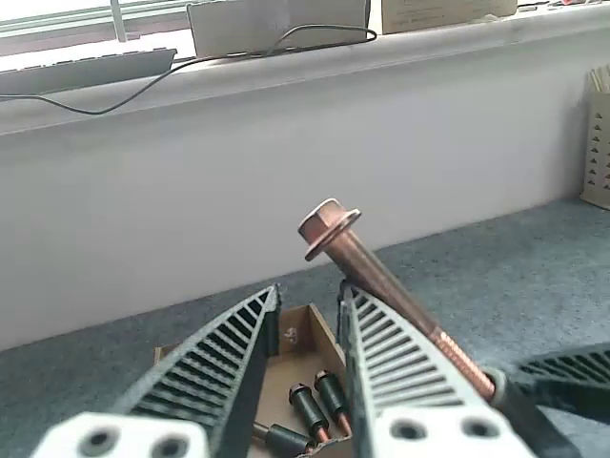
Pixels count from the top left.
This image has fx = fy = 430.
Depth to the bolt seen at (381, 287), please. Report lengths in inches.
4.7 in
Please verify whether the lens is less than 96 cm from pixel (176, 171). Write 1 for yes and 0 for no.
1
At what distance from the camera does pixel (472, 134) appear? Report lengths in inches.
21.9 in
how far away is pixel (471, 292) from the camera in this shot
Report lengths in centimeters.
47.3 cm
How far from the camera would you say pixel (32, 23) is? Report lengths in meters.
0.736 m
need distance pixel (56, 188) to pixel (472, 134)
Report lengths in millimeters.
491 mm
